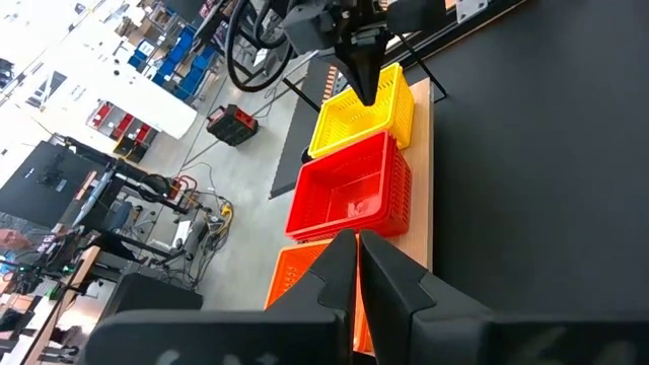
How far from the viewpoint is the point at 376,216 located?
337mm

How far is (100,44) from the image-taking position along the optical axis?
4428 millimetres

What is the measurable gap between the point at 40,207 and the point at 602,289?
342.7cm

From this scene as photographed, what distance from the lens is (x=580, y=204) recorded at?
0.307m

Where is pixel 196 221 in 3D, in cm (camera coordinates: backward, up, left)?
(-324.6, -35.6, 129.9)

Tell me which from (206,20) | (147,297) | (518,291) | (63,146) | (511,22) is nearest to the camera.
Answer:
(518,291)

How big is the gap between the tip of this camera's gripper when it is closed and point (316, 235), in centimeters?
29.4

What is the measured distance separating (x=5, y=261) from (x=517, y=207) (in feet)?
11.086

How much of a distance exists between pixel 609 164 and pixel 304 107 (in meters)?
2.846

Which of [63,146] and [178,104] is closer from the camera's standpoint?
[63,146]

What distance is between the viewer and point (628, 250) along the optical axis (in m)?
0.268

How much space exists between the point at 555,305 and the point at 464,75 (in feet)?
1.144

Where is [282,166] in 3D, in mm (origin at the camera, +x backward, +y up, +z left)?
(-2777, 158, 379)

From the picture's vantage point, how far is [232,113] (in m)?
3.467

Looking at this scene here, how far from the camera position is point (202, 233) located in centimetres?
322.3

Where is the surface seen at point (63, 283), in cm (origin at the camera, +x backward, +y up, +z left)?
(-229.6, -69.2, 186.6)

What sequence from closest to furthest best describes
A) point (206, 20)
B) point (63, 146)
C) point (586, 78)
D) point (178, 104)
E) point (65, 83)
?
point (586, 78)
point (63, 146)
point (206, 20)
point (65, 83)
point (178, 104)

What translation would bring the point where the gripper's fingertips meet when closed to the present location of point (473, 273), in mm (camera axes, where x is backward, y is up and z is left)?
(-239, -74, -145)

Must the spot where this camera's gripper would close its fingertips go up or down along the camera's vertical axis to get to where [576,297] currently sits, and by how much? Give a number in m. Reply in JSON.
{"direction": "down", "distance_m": 0.076}

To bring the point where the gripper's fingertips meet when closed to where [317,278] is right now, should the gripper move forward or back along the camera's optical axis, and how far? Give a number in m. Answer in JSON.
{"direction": "back", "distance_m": 0.039}

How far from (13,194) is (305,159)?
9.811 ft

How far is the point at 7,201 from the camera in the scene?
8.116ft

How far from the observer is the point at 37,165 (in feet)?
8.703

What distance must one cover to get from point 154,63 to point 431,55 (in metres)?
5.303

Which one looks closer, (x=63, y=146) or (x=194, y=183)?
(x=63, y=146)

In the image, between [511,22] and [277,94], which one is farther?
[277,94]

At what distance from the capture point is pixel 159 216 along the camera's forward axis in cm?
399.3
